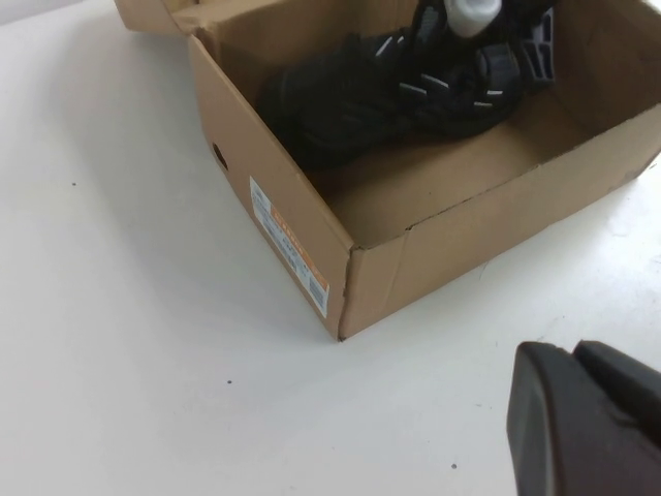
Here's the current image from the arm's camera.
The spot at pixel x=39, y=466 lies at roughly 0.407 meters from the camera.
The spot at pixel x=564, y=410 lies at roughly 0.079 meters from the camera.
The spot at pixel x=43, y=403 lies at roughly 0.428 meters from the camera.
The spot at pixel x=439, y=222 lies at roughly 0.371 meters from the camera.
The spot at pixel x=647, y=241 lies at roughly 0.517 meters from the camera.
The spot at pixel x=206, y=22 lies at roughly 0.445 meters from the camera.
